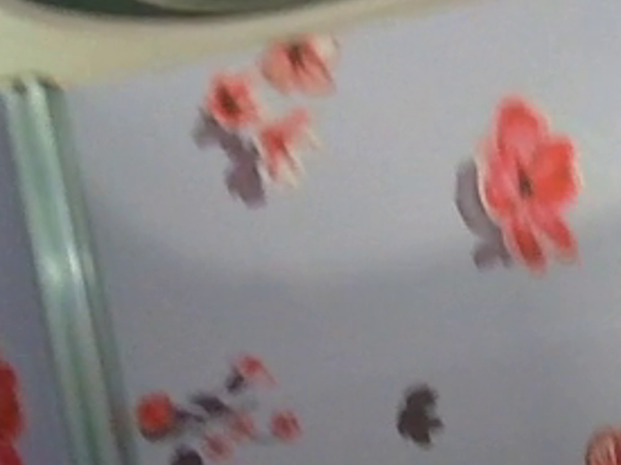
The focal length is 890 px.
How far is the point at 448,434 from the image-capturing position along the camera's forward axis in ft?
1.996

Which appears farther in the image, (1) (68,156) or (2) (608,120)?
(1) (68,156)

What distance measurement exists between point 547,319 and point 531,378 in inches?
1.66

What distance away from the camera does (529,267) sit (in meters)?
0.597

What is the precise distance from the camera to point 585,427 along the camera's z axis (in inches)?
23.11

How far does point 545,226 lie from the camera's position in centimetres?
59.5

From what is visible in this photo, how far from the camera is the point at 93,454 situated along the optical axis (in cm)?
63.6

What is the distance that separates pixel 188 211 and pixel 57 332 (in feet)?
0.404

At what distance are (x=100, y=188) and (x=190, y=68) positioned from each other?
108mm

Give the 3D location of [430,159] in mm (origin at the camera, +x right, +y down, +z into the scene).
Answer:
(84, -51, 614)

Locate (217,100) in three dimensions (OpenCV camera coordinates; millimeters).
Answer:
(-63, -93, 647)

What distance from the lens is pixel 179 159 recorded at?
0.652m

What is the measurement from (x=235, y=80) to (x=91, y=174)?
0.411 feet

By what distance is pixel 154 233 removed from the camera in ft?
2.150

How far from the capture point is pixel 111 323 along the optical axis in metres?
0.661

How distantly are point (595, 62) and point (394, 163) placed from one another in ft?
0.506

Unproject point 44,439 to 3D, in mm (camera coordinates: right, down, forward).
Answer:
(-174, 137, 609)

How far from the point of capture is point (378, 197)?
621 mm

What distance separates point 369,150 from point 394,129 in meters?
0.022
